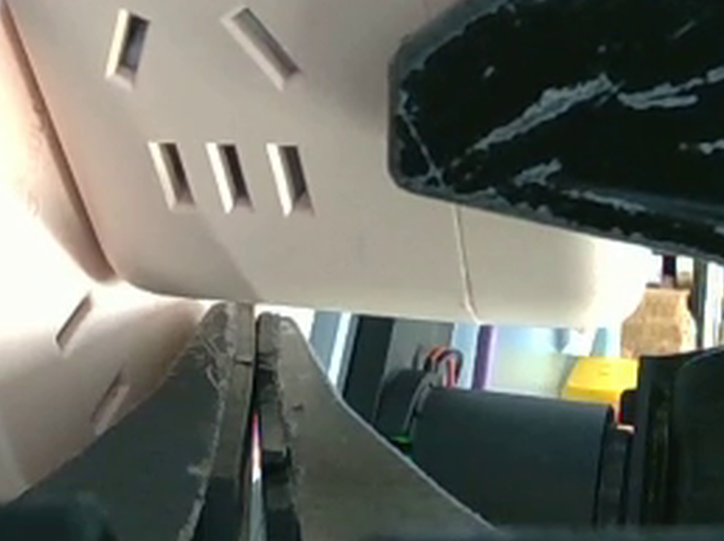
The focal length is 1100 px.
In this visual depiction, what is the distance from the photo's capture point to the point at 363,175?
3.93 inches

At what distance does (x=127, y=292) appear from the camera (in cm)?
12.6

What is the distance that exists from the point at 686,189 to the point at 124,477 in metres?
0.048

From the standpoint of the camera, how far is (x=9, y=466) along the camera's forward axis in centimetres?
10.9

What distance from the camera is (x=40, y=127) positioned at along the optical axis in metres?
0.109

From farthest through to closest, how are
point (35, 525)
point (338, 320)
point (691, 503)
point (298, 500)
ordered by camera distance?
point (338, 320), point (691, 503), point (298, 500), point (35, 525)

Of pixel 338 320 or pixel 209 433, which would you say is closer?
pixel 209 433

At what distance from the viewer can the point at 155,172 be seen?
0.355 ft

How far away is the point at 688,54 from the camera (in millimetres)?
75

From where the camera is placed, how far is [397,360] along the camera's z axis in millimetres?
316

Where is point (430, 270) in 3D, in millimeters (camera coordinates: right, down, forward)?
(6, 0, 105)

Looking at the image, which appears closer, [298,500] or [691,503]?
[298,500]

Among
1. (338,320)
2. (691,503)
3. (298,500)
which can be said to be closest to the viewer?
(298,500)

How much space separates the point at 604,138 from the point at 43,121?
0.192ft

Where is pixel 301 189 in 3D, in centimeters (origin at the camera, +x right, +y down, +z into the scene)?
(-0.6, -0.8, 10.6)

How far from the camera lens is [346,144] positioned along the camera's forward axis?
3.88 inches

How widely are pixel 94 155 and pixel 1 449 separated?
3.1cm

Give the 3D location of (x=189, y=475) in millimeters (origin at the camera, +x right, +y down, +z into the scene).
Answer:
(-14, 16, 88)

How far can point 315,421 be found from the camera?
0.336 feet

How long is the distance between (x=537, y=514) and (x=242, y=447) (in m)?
0.194

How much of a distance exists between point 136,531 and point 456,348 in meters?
0.306

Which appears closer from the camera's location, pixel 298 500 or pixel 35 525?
pixel 35 525
